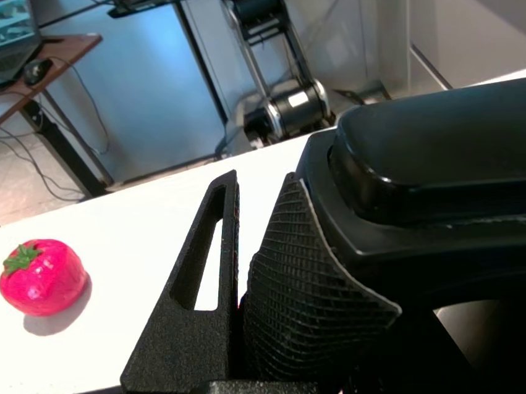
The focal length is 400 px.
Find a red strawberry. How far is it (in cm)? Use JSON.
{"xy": [42, 276], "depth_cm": 37.4}
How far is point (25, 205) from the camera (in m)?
2.04
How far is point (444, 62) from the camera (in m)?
1.05
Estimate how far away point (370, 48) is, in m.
1.60
